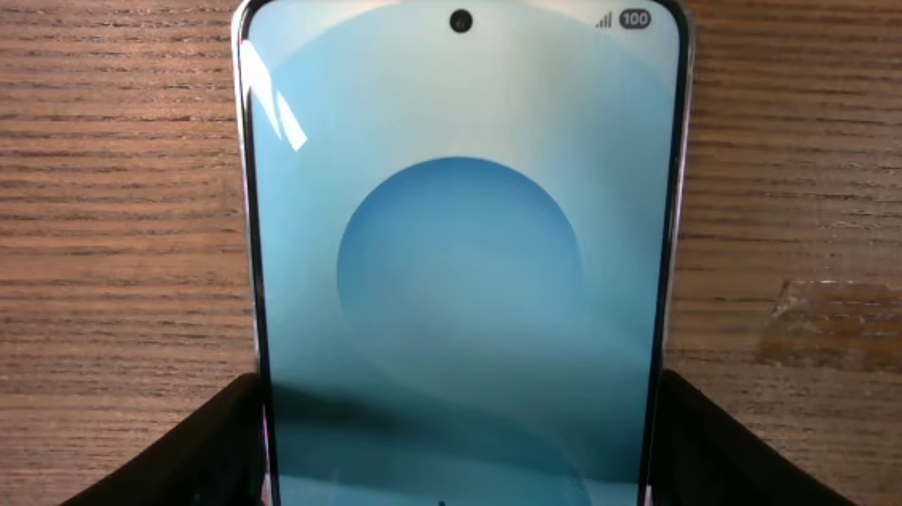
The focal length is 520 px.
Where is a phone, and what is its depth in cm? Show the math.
Position in the image: (463, 112)
Edge pixels: (249, 244), (674, 244)
Apparent size = 674 - 249 = 425 px
Physical size: about 7.1 cm
Distance from the camera = focal length * physical size / apparent size = 520 * 7.1 / 425 = 8.7 cm
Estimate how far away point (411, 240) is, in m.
0.086
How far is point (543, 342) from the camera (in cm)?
9.0
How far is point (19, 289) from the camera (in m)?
0.095
